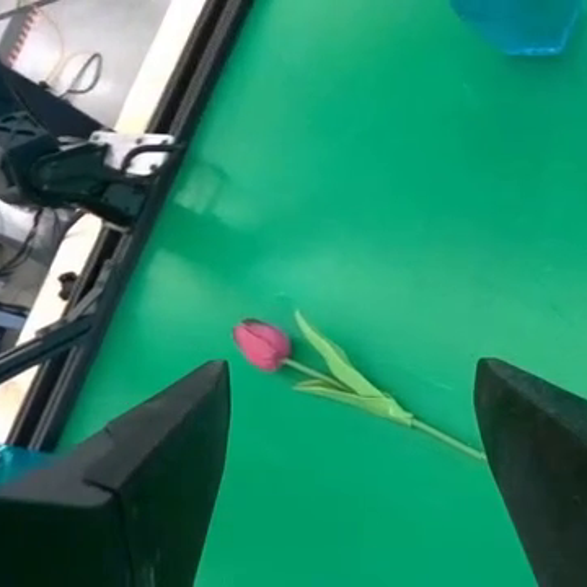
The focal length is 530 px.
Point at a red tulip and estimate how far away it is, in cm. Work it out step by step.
Location: (263, 341)
Edge pixels: (234, 331), (288, 358)
Span in the image = √((288 - 234)² + (358 - 331)²) = 60 px
Actual span ≈ 4.7 cm
Depth = focal length · actual span / span in the image = 530 · 4.7 / 60 = 41.5 cm
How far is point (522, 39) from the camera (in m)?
0.355
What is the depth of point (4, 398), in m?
0.653
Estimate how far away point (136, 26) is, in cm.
284.1
